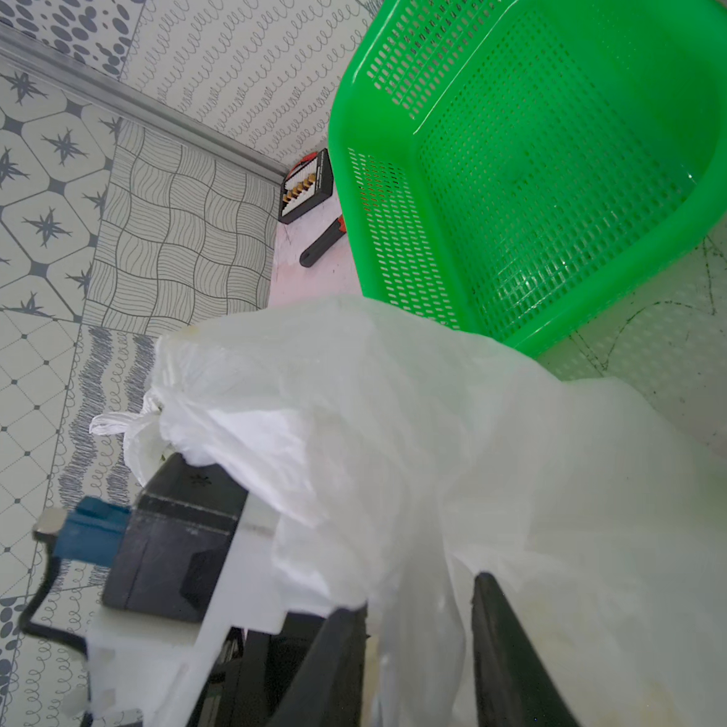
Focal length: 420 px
Input: What's the remaining forward stroke to the green basket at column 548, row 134? Reply in plain English.
Output: Around 13.3 inches to go.
Input: With respect to the gripper, is the green basket located on the left or on the right? Reply in plain English.
Output: The green basket? right.
Input: For pointing straight at the green basket, is the needed shift up or down in the camera frame? Reply in plain English.
Output: Go up.
